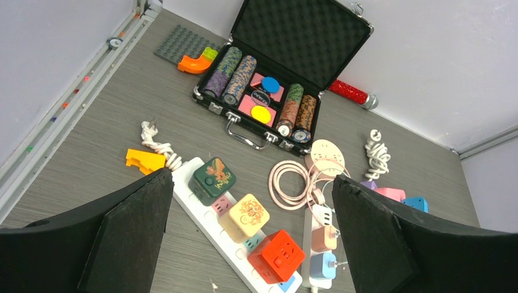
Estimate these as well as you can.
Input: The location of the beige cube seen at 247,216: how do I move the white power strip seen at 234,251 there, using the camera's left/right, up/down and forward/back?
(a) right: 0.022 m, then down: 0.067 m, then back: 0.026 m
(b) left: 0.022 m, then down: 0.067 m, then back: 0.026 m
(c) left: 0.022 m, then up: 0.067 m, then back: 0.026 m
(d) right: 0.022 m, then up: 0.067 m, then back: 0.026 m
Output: (d) right: 0.022 m, then up: 0.067 m, then back: 0.026 m
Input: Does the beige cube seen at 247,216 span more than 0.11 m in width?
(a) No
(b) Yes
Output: (a) No
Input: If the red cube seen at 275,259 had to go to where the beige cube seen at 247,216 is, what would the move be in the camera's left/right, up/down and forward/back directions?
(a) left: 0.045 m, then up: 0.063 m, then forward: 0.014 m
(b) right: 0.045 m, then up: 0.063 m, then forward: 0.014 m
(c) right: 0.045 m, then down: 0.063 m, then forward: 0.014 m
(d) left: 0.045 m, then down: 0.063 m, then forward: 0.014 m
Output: (a) left: 0.045 m, then up: 0.063 m, then forward: 0.014 m
